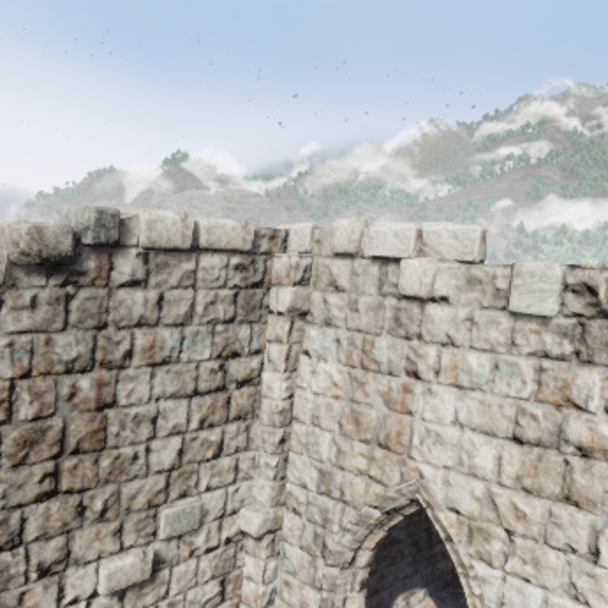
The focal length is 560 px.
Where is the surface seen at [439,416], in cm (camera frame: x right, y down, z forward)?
(140, 119, 572)

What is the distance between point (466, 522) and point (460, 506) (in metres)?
0.16

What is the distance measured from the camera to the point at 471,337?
5.52 metres

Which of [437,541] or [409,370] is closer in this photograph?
[409,370]

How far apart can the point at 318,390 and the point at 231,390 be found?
1062 mm

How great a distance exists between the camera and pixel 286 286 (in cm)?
695

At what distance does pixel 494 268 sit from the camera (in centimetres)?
540

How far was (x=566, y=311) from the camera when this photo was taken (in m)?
4.93

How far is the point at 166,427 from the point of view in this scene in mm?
6238

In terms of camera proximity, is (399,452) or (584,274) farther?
(399,452)

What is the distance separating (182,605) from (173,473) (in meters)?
1.80

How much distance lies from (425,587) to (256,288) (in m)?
7.83

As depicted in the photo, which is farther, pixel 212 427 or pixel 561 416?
pixel 212 427

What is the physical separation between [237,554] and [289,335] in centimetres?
302

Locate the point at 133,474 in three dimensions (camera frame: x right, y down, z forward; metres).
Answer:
(-1.86, 1.89, 6.00)

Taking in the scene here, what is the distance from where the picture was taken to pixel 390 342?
6179 millimetres

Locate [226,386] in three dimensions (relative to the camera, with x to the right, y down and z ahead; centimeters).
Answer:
(-94, 104, 679)

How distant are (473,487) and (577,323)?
6.10ft

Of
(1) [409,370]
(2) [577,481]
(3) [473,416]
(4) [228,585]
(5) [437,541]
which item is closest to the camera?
(2) [577,481]

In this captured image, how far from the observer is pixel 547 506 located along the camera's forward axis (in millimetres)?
4908

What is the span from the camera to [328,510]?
6.69 m

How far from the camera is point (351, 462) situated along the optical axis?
6.47 meters

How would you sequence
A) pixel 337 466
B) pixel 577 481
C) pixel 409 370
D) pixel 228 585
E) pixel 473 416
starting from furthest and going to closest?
1. pixel 228 585
2. pixel 337 466
3. pixel 409 370
4. pixel 473 416
5. pixel 577 481
